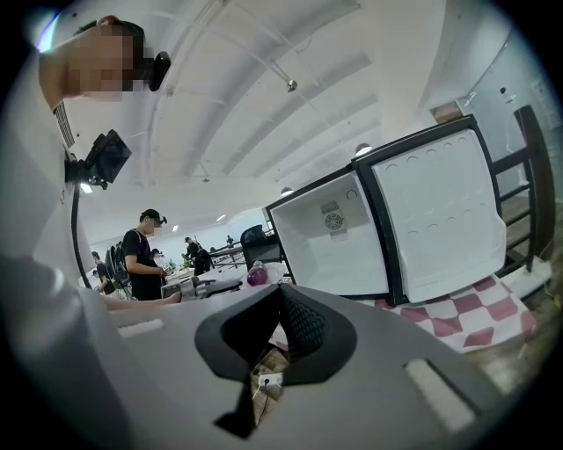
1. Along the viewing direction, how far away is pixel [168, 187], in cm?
323.8 cm, roughly.
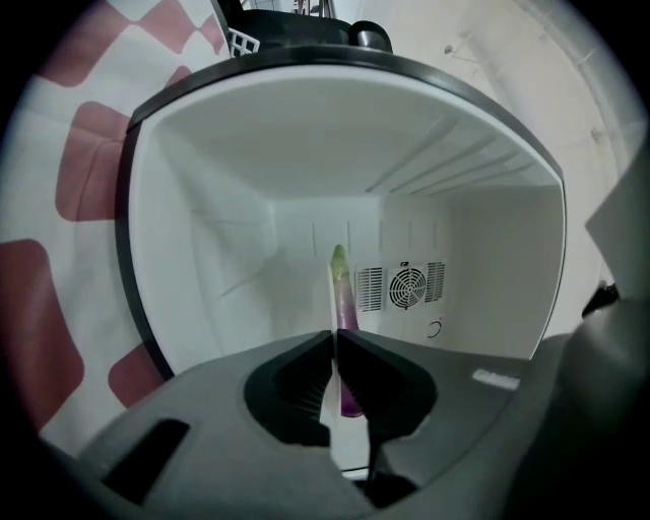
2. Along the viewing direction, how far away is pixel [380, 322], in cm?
29.9 cm, roughly.
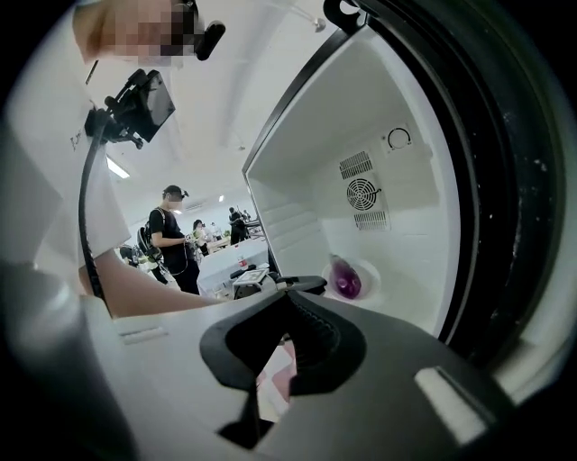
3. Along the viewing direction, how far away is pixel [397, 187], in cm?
24.5 cm, roughly.
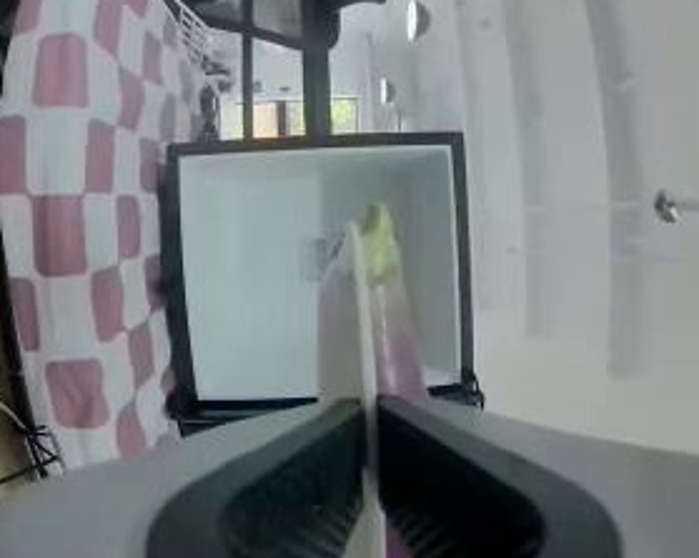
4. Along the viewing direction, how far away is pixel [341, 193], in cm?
76.4 cm, roughly.
